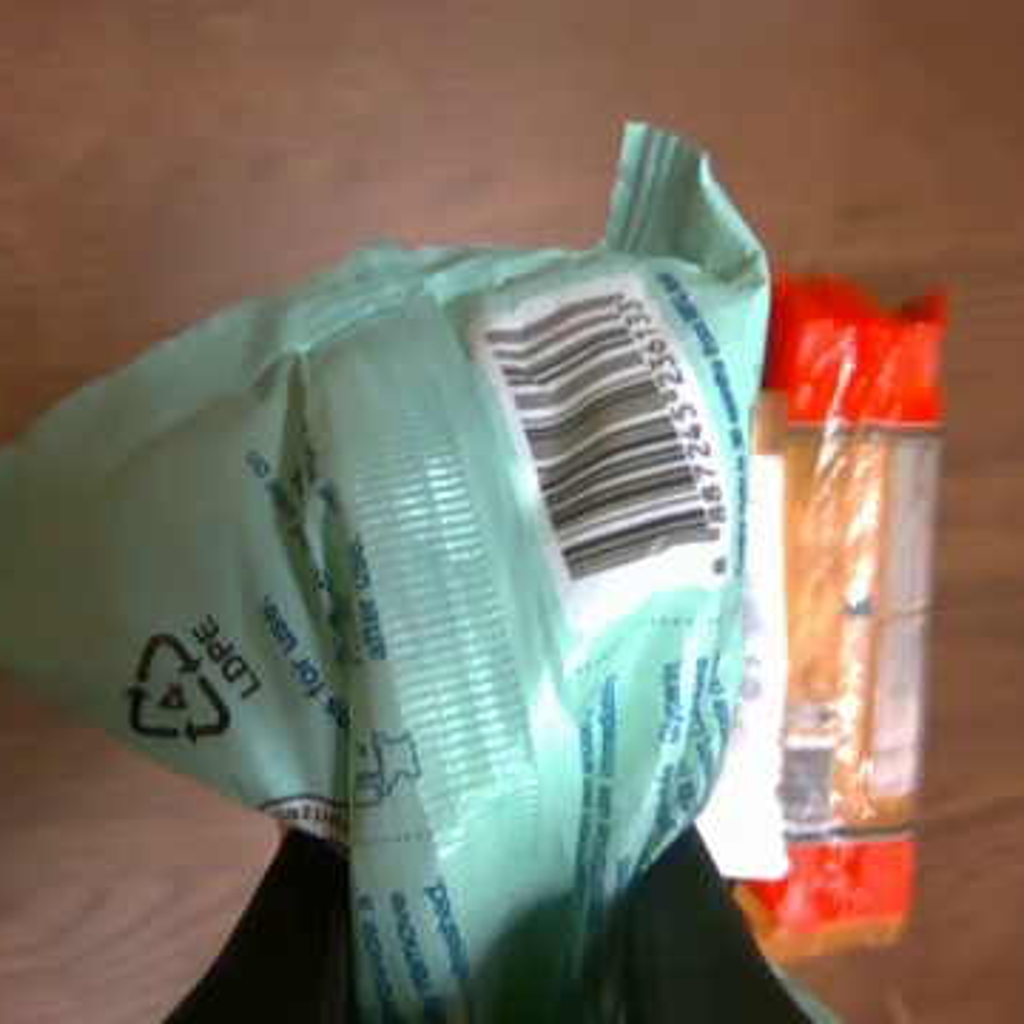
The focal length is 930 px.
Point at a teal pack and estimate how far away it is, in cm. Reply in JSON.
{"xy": [345, 550], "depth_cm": 7.0}
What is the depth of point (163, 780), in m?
0.37
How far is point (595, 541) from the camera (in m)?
0.07
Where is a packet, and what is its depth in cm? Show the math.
Position in the image: (851, 365)
Edge pixels: (824, 950), (854, 288)
Apparent size = √((854 − 824)² + (950 − 288)²) = 663 px
Real size ≈ 30.2 cm
Distance from the camera = focal length × real size ÷ apparent size = 930 × 30.2 ÷ 663 = 42.4 cm
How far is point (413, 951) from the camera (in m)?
0.07
